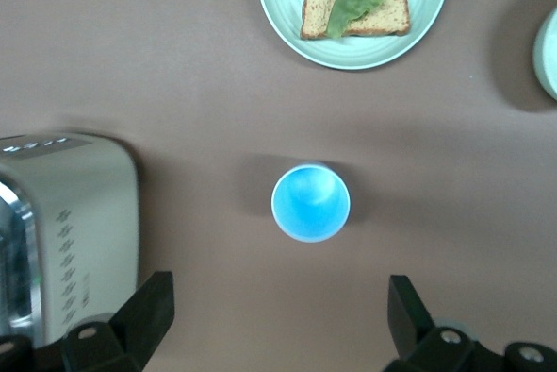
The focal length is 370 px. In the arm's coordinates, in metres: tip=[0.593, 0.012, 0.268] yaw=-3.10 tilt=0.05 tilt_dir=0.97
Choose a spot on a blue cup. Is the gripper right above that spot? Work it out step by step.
Blue cup: at (311, 196)
Going straight down, the gripper lands at: (302, 179)
Gap right in the image ≈ 0.009 m
Gap up in the image ≈ -0.021 m
Image right, in the arm's axes = (cos(yaw), sin(yaw)) = (cos(-3.10), sin(-3.10)) = (-0.999, -0.042)
Image up, in the arm's axes = (-sin(yaw), cos(yaw)) = (0.042, -0.999)
Move = gap right × image right + gap up × image up = 0.009 × (-0.999, -0.042) + (-0.021) × (0.042, -0.999) = (-0.010, 0.021) m
New position = tip + move = (0.593, 0.012) + (-0.010, 0.021) = (0.583, 0.033) m
Length of the move = √((-0.010)² + 0.021²) = 0.023 m
Lined up (within 0.02 m)? 0.023 ≥ 0.02, so no
